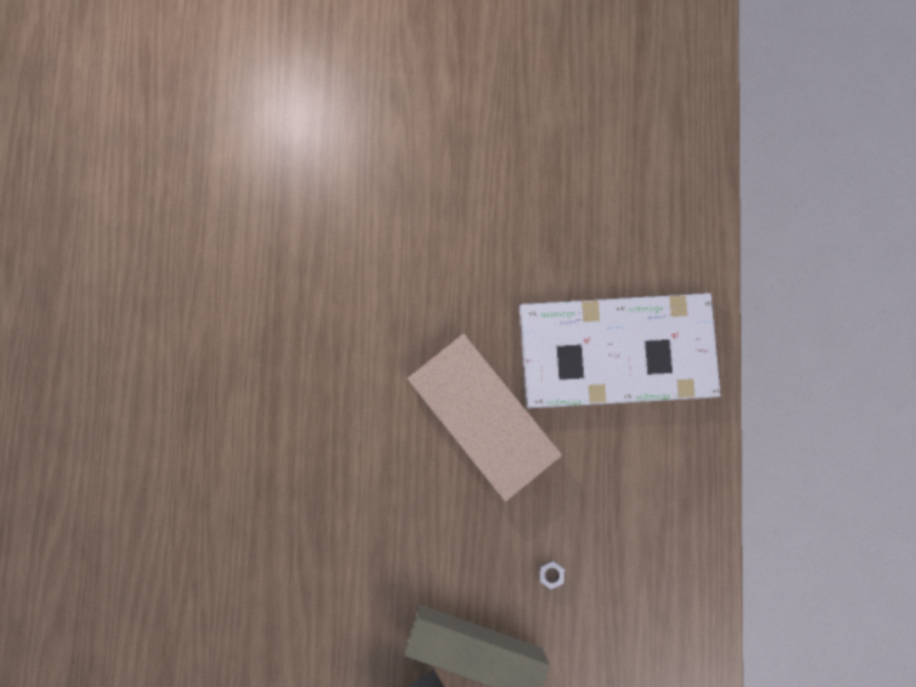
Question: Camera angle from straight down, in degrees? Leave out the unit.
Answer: 7

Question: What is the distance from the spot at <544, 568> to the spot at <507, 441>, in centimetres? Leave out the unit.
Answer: 14.5

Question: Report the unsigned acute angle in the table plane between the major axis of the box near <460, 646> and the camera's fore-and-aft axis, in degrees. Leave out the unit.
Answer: 70

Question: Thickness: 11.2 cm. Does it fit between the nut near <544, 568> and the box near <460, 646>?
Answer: no

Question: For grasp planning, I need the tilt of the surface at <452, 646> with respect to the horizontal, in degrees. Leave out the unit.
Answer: 0

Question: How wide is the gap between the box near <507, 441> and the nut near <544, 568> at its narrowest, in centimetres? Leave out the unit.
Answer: 8.1

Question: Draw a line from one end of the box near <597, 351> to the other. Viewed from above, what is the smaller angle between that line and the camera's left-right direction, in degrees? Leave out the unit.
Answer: 3

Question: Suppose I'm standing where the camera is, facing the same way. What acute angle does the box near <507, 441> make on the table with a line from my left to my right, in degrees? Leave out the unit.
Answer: 51

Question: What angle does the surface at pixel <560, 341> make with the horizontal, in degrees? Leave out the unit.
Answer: 0

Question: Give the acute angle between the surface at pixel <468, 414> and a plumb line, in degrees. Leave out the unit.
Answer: 90

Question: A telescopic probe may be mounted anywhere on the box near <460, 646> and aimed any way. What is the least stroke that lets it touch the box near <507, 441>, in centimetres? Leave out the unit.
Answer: 13.7

